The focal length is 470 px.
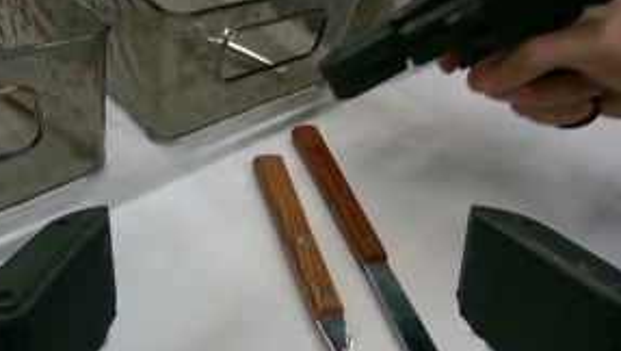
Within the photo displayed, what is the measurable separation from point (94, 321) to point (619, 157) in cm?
41.9

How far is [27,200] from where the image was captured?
19.8 cm

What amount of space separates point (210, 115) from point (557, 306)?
219 mm

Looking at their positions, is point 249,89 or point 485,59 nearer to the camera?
point 485,59

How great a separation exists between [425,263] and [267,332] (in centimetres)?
9.7

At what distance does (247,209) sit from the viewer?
239mm

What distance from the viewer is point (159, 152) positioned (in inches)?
9.78

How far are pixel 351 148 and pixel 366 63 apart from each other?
66mm

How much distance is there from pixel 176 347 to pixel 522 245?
5.40 inches

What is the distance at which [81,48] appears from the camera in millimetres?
175

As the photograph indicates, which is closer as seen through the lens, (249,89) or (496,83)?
(496,83)

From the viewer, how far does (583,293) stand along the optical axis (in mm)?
74

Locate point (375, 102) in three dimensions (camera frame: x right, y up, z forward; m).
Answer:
(0.045, 0.052, 0.349)

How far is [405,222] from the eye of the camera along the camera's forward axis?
0.874 ft

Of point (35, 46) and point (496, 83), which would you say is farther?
point (496, 83)

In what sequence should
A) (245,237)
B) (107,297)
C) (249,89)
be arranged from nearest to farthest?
(107,297), (245,237), (249,89)

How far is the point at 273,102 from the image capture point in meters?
0.312

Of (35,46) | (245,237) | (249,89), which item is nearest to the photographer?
(35,46)

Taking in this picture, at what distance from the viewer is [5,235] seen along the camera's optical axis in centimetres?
18.5

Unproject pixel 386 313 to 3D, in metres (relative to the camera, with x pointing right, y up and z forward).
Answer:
(0.034, -0.063, 0.217)

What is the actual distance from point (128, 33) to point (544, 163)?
0.954 feet

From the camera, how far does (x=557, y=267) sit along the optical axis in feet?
0.256

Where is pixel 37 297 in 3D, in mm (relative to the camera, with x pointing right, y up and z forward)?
(-39, -17, 62)
